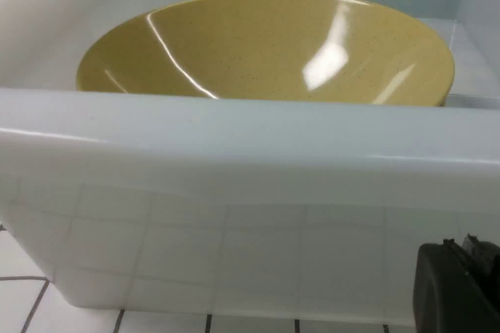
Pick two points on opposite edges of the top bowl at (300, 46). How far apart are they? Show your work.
Physical size ≈ 21.2 cm
Opposite edges: (99, 39), (450, 52)
Size in pixels = √((450 − 99)² + (52 − 39)²) = 351 px
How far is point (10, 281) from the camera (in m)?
0.250
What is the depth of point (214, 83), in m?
0.329
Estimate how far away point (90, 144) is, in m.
0.118
